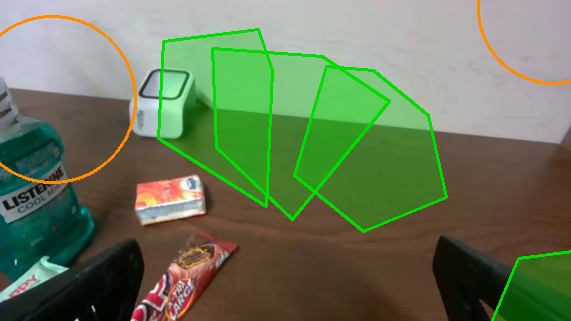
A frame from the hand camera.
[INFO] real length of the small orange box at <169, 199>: 7.2 centimeters
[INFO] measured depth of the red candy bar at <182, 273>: 24.5 centimeters
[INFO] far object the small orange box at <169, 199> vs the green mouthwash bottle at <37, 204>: the small orange box
